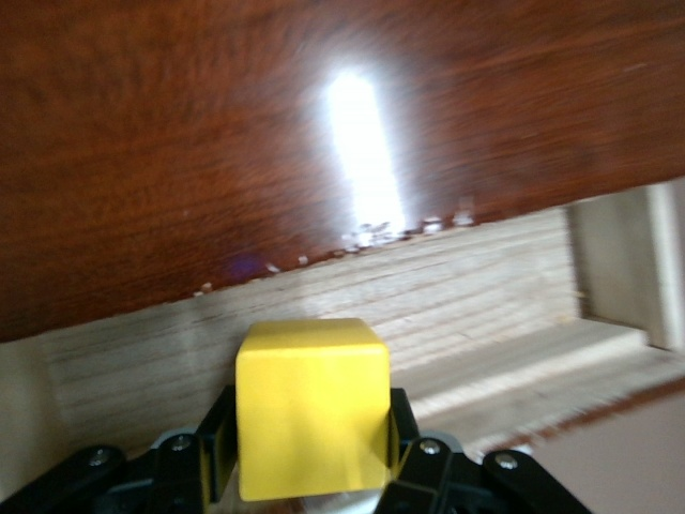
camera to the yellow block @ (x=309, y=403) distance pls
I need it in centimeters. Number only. 13.2
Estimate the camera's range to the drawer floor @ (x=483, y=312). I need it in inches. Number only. 9.5
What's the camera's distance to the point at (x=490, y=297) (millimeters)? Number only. 242
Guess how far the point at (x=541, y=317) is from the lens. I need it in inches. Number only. 9.8
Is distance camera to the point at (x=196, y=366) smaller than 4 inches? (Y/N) N
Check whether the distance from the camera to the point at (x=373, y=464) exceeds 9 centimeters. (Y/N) Y
